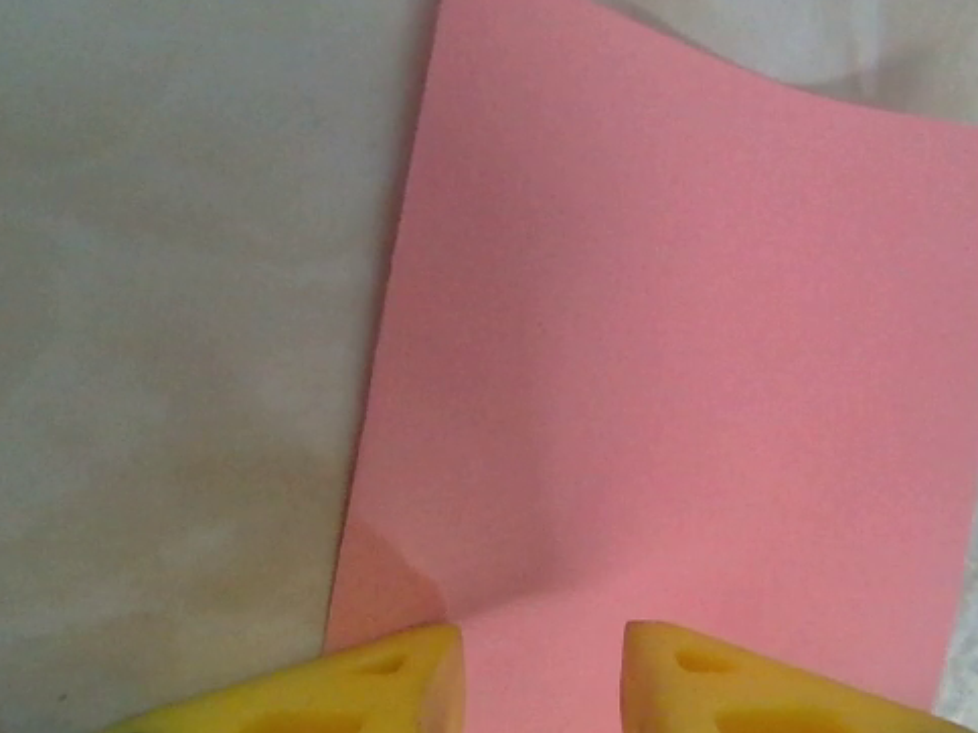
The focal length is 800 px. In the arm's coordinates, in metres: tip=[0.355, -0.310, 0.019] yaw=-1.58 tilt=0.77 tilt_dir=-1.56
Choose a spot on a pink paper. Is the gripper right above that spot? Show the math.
Pink paper: pixel (689, 345)
Going straight down, the gripper lands at: (501, 630)
Gap right in the image ≈ 0.033 m
Gap up in the image ≈ 0.029 m
Image right, in the arm's axes = (cos(yaw), sin(yaw)) = (cos(-1.58), sin(-1.58)) = (-0.009, -1.000)
Image up, in the arm's axes = (-sin(yaw), cos(yaw)) = (1.000, -0.009)
Move = gap right × image right + gap up × image up = 0.033 × (-0.009, -1.000) + 0.029 × (1.000, -0.009) = (0.029, -0.033) m
New position = tip + move = (0.355, -0.310) + (0.029, -0.033) = (0.384, -0.343) m
Distance to move = √(0.029² + (-0.033)²) = 0.044 m
Lined up (within 0.02 m)? 0.044 ≥ 0.02, so no
